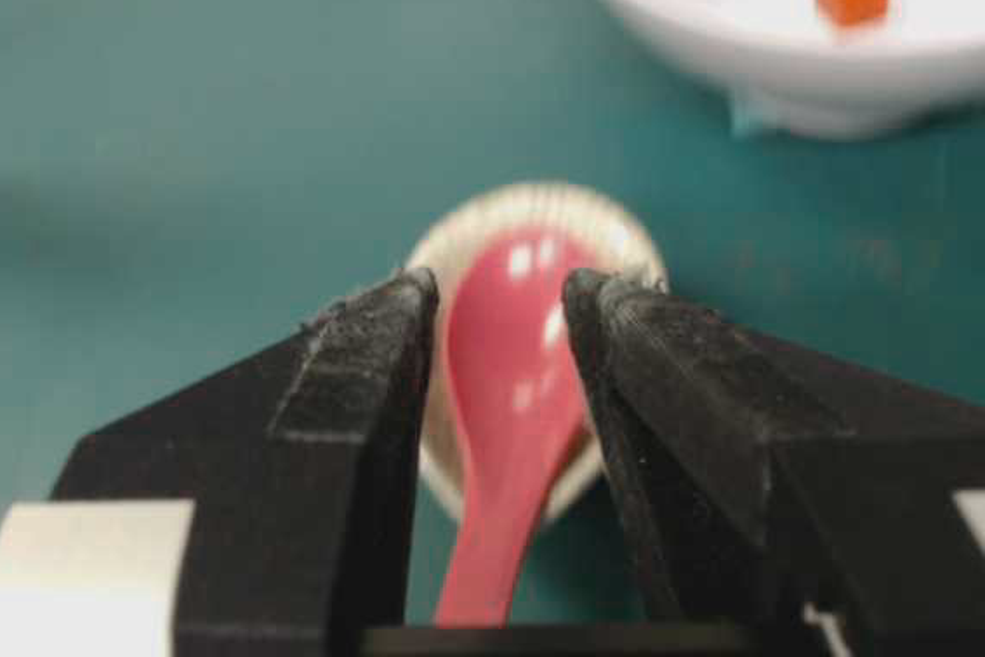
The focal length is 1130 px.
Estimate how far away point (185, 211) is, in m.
0.332
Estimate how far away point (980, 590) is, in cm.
7.0
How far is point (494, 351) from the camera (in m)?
0.264
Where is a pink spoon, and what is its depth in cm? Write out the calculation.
Pixel: (508, 357)
Opposite edges: (455, 424), (580, 432)
Size in pixels = sqrt((580 - 455)^2 + (432 - 424)^2) = 125 px
Physical size: about 2.9 cm
Distance = focal length * physical size / size in pixels = 1130 * 2.9 / 125 = 26.2 cm
